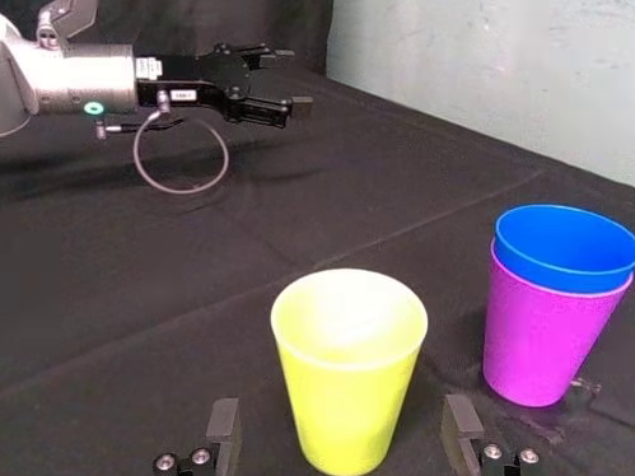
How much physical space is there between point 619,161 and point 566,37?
204 millimetres

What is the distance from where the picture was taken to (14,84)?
0.396 metres

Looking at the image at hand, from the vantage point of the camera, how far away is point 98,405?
0.266 m

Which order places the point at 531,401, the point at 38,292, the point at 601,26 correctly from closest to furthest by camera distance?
the point at 531,401 < the point at 38,292 < the point at 601,26

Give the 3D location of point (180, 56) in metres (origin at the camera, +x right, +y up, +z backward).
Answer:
(-0.121, 0.160, -0.446)

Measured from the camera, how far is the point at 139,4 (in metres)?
0.801

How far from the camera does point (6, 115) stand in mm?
402

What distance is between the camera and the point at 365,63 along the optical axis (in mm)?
1205

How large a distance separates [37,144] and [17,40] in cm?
24.1

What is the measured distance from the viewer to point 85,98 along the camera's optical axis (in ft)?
1.341

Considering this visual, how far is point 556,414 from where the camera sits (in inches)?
10.24

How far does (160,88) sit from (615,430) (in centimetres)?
40.0

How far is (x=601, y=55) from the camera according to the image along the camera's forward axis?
742mm

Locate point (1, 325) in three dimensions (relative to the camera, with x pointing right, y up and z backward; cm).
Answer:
(-20.8, -5.7, -32.2)

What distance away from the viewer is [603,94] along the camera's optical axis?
753 mm

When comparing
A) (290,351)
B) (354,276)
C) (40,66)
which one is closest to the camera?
(290,351)

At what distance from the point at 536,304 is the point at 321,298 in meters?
0.097

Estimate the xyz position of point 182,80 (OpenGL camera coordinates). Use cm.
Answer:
(-11.4, 13.2, -42.6)

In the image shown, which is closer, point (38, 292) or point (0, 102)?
point (38, 292)

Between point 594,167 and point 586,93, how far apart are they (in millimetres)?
114

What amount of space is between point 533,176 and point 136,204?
39.5 cm

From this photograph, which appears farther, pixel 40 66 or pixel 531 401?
pixel 40 66

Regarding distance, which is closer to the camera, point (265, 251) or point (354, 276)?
point (354, 276)
